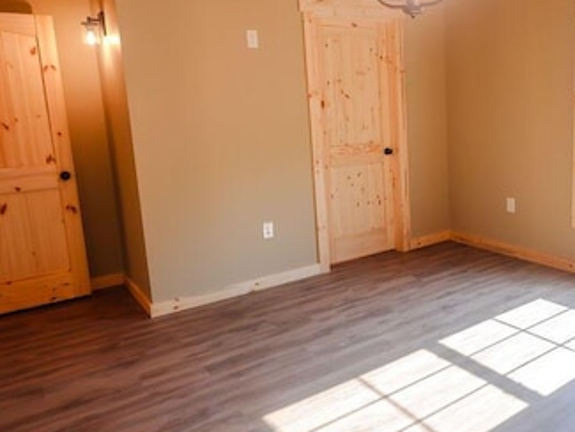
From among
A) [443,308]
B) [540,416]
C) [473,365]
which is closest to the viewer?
[540,416]

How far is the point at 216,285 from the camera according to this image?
13.2 ft

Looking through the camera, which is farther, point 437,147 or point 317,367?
point 437,147

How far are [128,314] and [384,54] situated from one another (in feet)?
9.57

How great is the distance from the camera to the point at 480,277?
385 cm

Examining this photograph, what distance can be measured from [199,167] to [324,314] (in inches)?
54.0

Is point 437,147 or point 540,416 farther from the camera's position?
point 437,147

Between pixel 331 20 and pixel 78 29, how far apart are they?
6.33 ft

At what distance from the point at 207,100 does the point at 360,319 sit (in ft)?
6.14

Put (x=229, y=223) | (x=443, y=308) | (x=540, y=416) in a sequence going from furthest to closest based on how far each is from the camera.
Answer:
(x=229, y=223), (x=443, y=308), (x=540, y=416)

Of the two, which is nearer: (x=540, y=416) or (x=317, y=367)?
(x=540, y=416)

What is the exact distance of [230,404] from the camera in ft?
8.62

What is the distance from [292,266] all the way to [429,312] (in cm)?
130

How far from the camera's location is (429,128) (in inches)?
185

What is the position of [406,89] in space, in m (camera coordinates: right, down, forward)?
(1.09, -1.16, 4.52)

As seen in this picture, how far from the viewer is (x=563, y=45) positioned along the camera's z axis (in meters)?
3.42

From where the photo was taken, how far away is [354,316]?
3433mm

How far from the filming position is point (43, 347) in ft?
11.8

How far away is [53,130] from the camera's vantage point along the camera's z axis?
4.23 m

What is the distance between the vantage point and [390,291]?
3.79 meters

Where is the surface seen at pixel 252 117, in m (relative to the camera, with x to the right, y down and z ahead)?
(-0.24, -0.75, 3.95)

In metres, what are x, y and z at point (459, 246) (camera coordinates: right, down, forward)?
(1.64, 0.30, 4.70)

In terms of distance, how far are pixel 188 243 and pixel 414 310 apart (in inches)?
65.8
